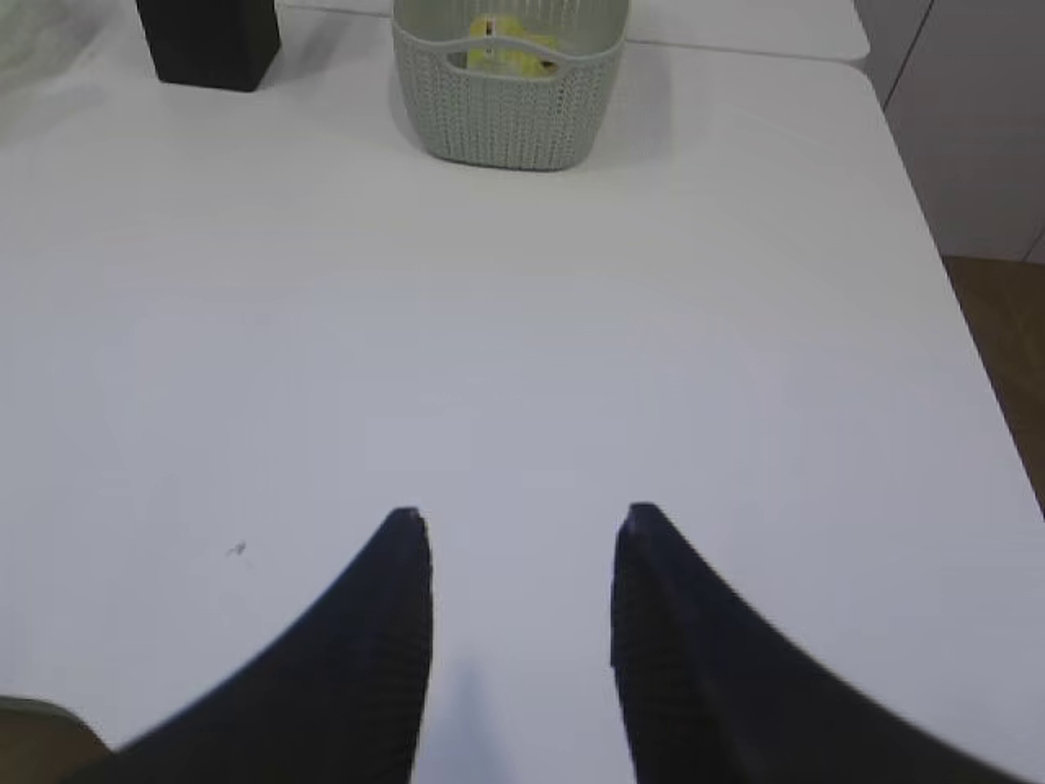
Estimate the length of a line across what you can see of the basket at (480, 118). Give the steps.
True size ≈ 13.5 cm
Edge pixels: (402, 84), (611, 84)
Size in pixels = 611 - 402 = 209 px
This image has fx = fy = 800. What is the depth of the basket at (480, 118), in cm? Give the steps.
Depth = focal length * true size / size in pixels = 800 * 13.5 / 209 = 51.7 cm
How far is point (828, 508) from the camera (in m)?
0.395
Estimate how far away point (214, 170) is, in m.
0.534
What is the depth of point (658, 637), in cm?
9.0
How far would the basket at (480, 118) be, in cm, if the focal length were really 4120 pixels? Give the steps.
Depth = focal length * true size / size in pixels = 4120 * 13.5 / 209 = 266.1 cm
